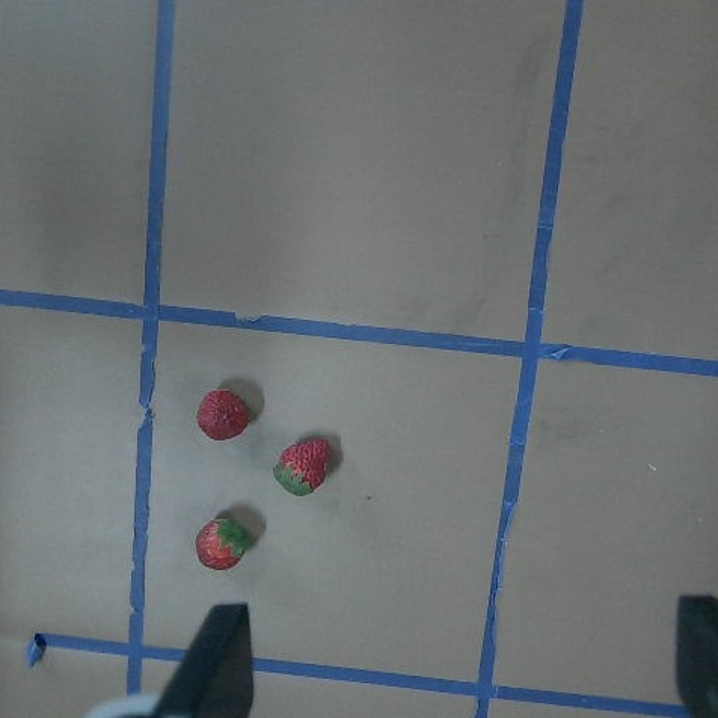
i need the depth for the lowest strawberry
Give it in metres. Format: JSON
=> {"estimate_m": 0.441}
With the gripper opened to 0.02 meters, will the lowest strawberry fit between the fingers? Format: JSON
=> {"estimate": false}
